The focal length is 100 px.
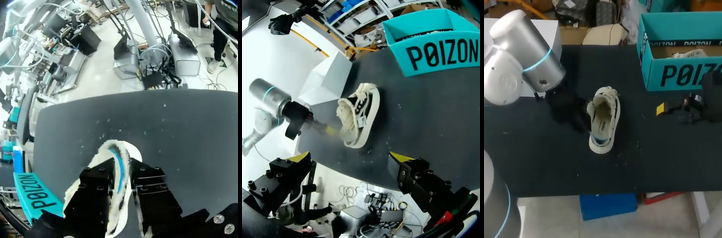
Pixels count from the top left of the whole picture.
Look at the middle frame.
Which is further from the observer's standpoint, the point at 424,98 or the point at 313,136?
the point at 313,136

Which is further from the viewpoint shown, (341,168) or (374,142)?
(341,168)

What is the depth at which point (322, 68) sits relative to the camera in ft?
2.39

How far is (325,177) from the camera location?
4.658 feet

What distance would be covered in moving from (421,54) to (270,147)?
5.956ft

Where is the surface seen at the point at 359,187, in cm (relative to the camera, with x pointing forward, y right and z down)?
(93.8, 0.5, 71.7)

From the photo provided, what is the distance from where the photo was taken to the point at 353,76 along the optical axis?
58.3cm

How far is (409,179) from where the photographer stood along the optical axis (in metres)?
0.06

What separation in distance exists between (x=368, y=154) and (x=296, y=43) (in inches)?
86.02

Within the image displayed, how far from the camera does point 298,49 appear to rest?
1.37 meters

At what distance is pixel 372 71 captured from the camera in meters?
0.50

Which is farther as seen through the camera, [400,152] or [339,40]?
[339,40]

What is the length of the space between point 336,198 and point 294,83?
1897 millimetres

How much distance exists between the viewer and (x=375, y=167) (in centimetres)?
30.8

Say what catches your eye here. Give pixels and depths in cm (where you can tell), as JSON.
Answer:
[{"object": "teal shoebox", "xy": [439, 49]}, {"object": "white box", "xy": [327, 80], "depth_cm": 50.3}, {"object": "cream low-top shoe", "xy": [360, 112], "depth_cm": 34.5}]

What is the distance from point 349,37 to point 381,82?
2481 mm

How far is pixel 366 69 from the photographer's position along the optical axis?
1.772 feet

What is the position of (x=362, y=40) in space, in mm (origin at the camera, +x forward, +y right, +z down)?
(2015, 95, -1888)
